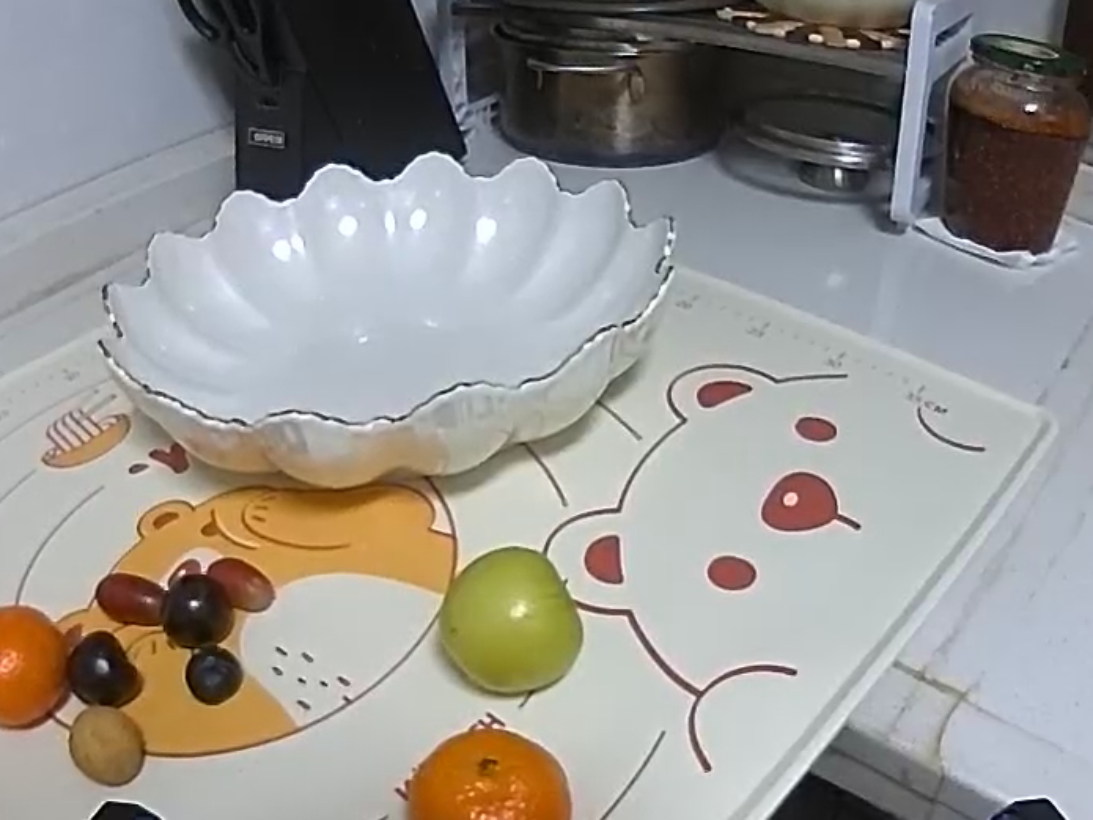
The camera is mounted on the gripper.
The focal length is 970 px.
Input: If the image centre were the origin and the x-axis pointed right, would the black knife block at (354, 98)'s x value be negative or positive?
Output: Negative.
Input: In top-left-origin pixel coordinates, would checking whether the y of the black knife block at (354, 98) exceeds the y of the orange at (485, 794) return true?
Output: No.
